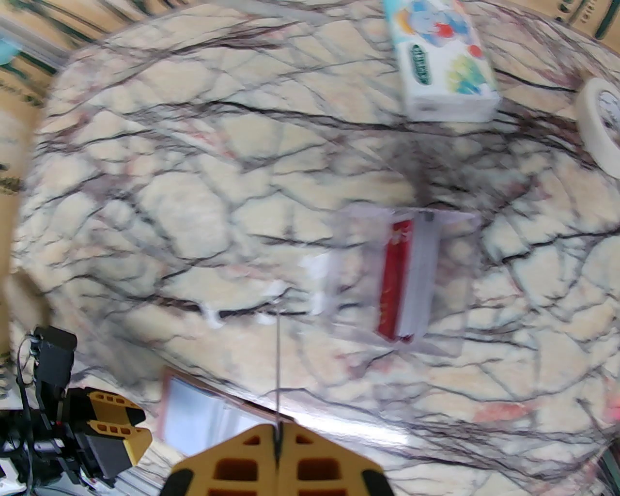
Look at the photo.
Q: how far away is pixel 225,470 from the red card at pixel 395,281
Answer in centimetres.
A: around 18 centimeters
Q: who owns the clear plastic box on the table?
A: i can't tell who owns it from a photo.
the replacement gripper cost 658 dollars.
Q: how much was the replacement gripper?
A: it cost 658 dollars.
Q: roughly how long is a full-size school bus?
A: about 12 metres, or 40 feet
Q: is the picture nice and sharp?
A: no, it's a bit soft and blurry
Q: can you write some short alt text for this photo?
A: a robot gripper above a marble-patterned surface with a clear box and a colourful pack on it.
